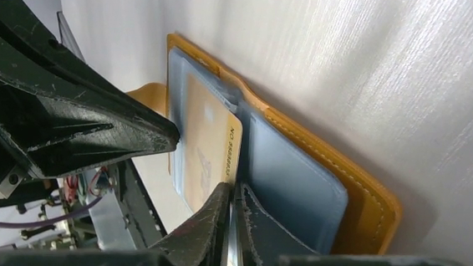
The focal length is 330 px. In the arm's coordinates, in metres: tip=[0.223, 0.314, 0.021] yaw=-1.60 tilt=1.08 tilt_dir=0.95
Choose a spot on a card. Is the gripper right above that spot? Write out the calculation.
Card: at (212, 135)
Spot straight below the gripper: (251, 183)
Error right in the image ≈ -0.016 m
Error up in the image ≈ 0.022 m
Image right, in the arm's axes = (cos(yaw), sin(yaw)) = (cos(-1.60), sin(-1.60)) = (-0.029, -1.000)
Image up, in the arm's axes = (-sin(yaw), cos(yaw)) = (1.000, -0.029)
Move = error right × image right + error up × image up = -0.016 × (-0.029, -1.000) + 0.022 × (1.000, -0.029) = (0.022, 0.015) m
Goal = tip + move = (0.223, 0.314) + (0.022, 0.015) = (0.245, 0.329) m
Length of the move = √(0.022² + 0.015²) = 0.027 m
Lined up (within 0.02 m)? 0.027 ≥ 0.02, so no
